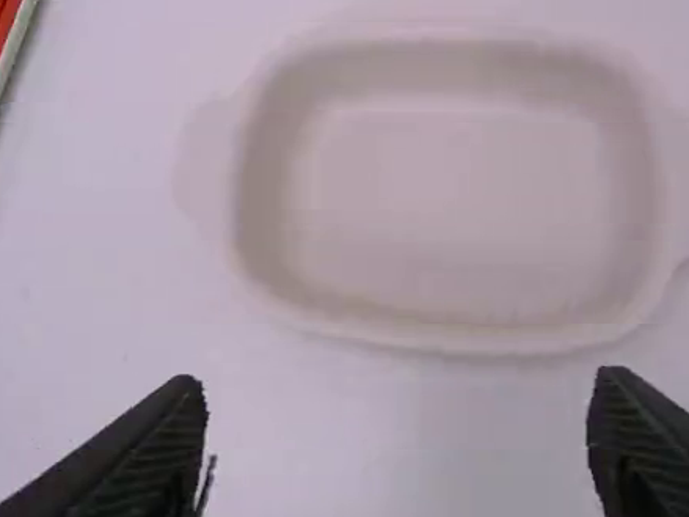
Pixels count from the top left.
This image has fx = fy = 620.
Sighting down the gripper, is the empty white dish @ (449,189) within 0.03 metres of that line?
Nope.
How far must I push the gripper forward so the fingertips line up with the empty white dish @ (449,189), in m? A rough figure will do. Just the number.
0.20
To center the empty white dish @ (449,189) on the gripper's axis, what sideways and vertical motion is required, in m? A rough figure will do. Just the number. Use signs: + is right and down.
[0.02, 0.06]
